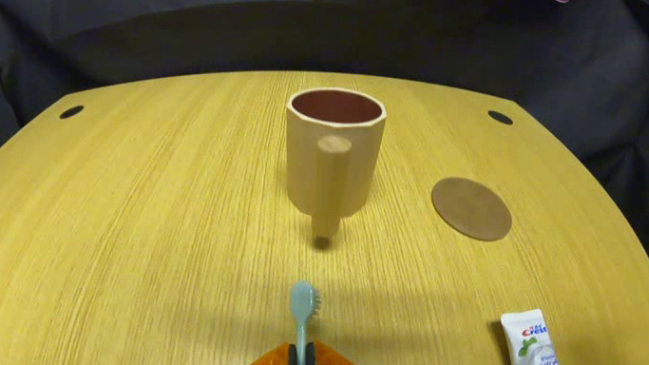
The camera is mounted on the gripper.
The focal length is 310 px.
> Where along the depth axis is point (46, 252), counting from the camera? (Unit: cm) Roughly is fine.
19 centimeters
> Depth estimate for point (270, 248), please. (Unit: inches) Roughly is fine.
9 inches
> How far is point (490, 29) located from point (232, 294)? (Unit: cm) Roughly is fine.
69 centimeters
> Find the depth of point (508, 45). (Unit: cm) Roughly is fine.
51 centimeters
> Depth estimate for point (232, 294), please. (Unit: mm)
186 millimeters
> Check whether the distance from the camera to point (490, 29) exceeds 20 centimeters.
yes
